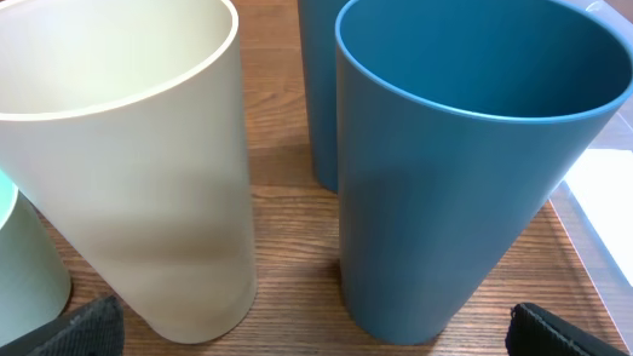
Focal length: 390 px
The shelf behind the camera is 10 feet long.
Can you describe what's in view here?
Several plain cups stand on a brown wood-grain surface, including a cream one, blue ones and a pale green one at the left edge. A clear plastic object is partly visible on the right. Dark gripper tips show at the bottom corners.

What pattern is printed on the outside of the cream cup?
There's no printed pattern on the cream cup; its outside is plain.

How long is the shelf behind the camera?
10 feet

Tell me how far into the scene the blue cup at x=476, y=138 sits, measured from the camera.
around 9.8 cm

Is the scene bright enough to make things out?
Yes, it's well lit.

